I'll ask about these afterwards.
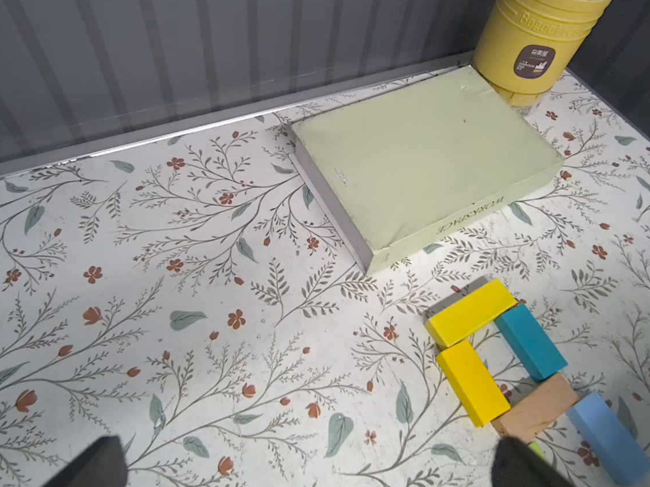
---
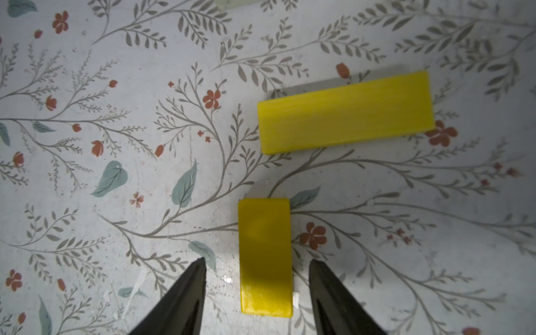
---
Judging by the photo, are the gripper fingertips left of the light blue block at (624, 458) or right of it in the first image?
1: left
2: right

1

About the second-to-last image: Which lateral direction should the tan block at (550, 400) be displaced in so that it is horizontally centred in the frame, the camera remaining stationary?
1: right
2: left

2

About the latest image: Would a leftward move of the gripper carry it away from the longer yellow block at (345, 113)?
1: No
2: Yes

2

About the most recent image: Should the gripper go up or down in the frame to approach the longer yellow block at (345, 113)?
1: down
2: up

2

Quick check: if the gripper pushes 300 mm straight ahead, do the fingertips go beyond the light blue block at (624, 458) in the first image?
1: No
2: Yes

2

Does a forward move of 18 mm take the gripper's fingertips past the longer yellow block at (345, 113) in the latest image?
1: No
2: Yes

1

